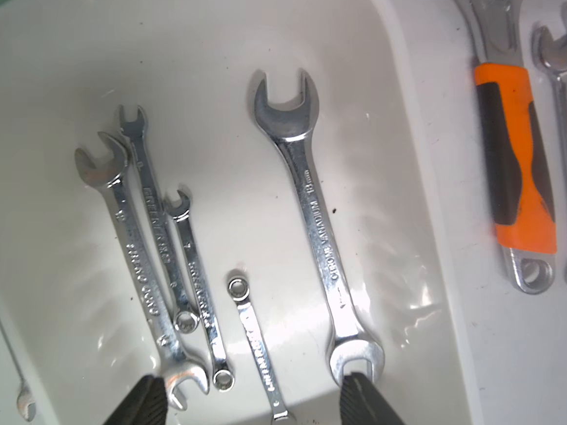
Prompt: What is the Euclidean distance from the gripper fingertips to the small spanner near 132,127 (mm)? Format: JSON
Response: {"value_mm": 134}

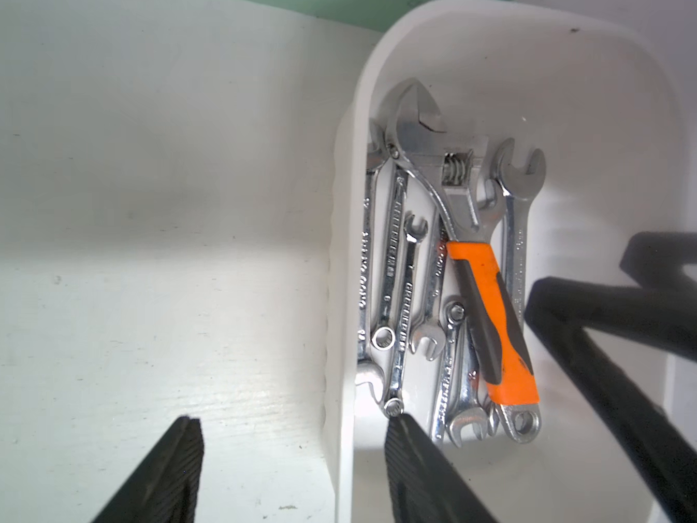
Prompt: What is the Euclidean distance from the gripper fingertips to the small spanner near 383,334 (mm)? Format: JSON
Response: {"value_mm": 120}

